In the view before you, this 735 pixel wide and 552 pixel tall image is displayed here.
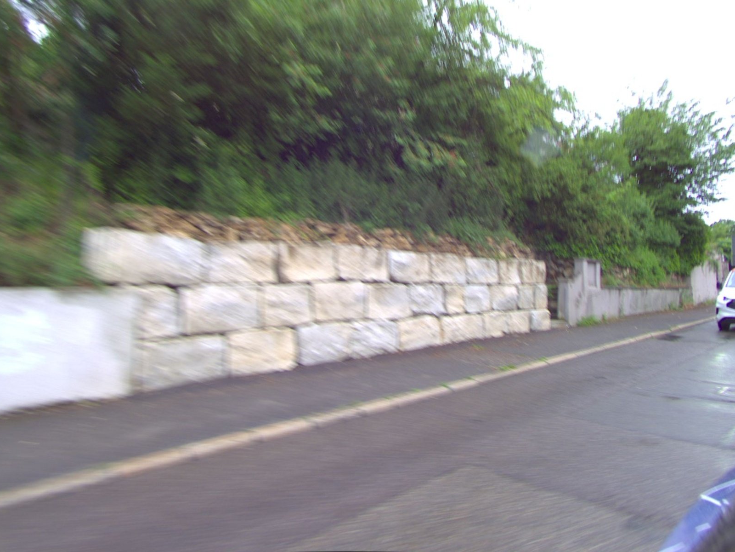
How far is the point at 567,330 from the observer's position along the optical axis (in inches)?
509

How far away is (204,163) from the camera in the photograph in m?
9.21

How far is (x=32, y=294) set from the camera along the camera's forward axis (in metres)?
5.05

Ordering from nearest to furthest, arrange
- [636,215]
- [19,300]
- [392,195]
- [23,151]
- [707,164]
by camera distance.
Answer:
[19,300] < [23,151] < [392,195] < [636,215] < [707,164]

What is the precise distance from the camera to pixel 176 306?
622cm

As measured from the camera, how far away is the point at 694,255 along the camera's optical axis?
24.7 meters

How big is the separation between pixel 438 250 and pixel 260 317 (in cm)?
546

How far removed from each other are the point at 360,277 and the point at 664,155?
20.3 meters

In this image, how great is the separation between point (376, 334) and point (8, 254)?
5798 millimetres

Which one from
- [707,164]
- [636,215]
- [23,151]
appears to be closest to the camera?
[23,151]

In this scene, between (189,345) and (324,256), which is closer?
(189,345)

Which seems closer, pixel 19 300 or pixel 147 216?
pixel 19 300

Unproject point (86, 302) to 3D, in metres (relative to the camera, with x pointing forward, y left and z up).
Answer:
(5.41, 3.41, -0.31)

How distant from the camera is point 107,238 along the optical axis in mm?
5780

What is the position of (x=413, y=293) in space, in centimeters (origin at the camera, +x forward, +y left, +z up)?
(971, -98, -36)

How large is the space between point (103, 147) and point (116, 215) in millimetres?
1042

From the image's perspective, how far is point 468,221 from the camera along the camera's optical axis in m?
12.5

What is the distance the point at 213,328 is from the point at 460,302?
616 centimetres

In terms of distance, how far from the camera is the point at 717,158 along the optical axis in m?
22.7

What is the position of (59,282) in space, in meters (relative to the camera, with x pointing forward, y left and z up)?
(5.05, 3.50, -0.07)

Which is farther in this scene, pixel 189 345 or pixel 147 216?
pixel 147 216

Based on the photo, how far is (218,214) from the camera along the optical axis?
7596 millimetres

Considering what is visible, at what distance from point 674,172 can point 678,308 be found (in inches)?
283
